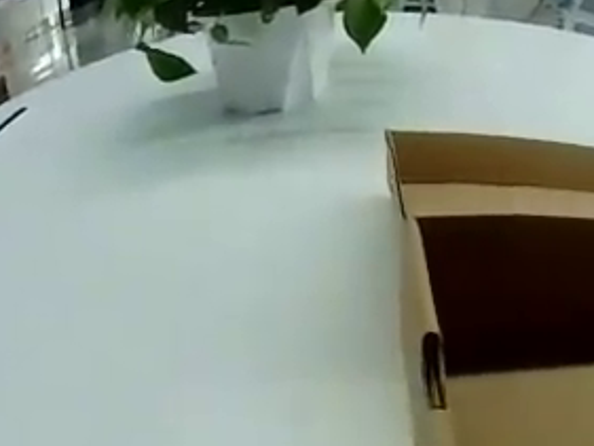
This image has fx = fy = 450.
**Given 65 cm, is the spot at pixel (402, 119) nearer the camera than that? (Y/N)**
Y.

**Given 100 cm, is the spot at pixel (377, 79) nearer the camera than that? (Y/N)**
Y.

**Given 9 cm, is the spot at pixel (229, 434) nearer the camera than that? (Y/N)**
N.

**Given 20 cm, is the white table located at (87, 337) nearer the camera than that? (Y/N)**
N.

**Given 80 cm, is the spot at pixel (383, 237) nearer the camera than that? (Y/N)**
Y.

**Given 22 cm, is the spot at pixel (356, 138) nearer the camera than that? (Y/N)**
N.

